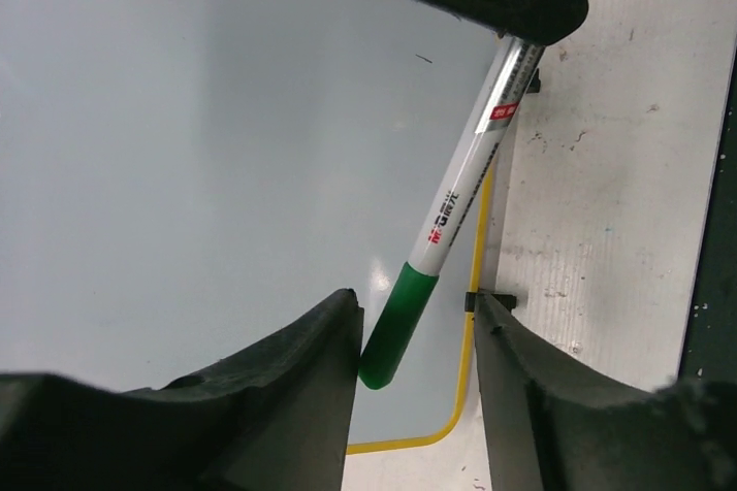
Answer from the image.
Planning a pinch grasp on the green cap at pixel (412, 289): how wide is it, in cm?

Around 1.1 cm.

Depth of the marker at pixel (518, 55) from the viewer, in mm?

Around 103 mm.

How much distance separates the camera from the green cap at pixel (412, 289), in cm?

Around 12.5 cm.

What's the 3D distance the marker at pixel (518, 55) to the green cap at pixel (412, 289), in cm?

Around 6.6 cm.

